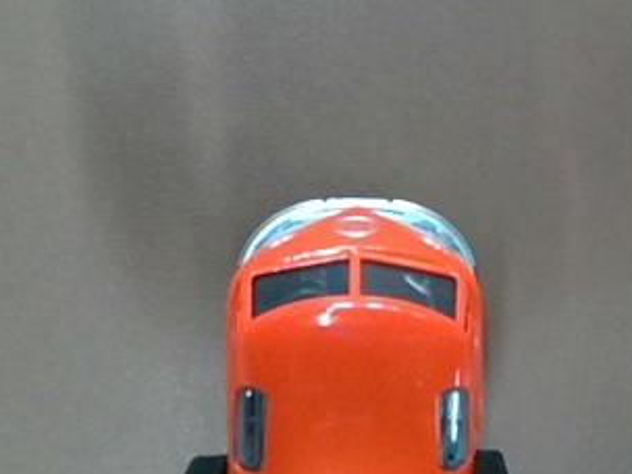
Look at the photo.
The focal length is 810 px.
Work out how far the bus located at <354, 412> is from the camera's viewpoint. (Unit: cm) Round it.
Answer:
14 cm
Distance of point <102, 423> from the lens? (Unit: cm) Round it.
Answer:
19 cm
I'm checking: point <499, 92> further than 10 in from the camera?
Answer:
No
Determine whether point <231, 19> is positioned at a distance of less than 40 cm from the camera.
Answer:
Yes
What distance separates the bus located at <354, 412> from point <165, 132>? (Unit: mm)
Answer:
75 mm
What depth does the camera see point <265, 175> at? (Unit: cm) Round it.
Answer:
18 cm
